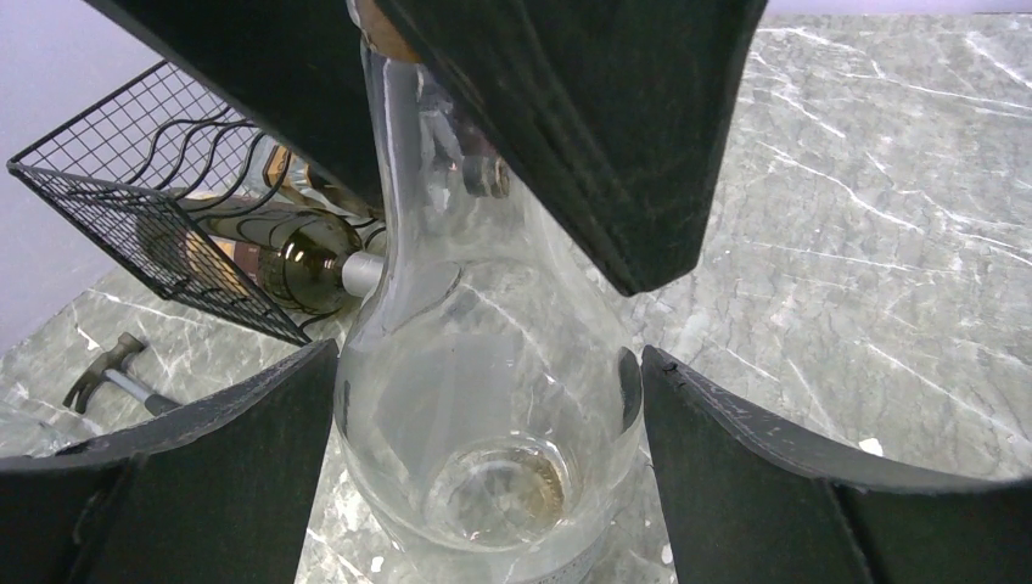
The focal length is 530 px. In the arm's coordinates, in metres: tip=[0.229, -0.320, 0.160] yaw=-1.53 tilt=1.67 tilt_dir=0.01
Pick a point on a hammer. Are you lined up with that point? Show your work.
Hammer: pixel (105, 370)
Where the gripper would land if it went straight down: (577, 539)
Error right in the picture ~ -0.350 m
Error up in the picture ~ 0.146 m
Picture right, in the arm's axes = (cos(yaw), sin(yaw)) = (cos(-1.53), sin(-1.53)) = (0.041, -0.999)
Picture up, in the arm's axes = (-sin(yaw), cos(yaw)) = (0.999, 0.041)
Move = error right * picture right + error up * picture up = -0.350 * (0.041, -0.999) + 0.146 * (0.999, 0.041) = (0.132, 0.356) m
Target = tip + move = (0.229, -0.320) + (0.132, 0.356) = (0.361, 0.036) m
Length of the move = sqrt(0.132**2 + 0.356**2) = 0.380 m
Lined up (within 0.02 m)? 0.380 >= 0.02, so no
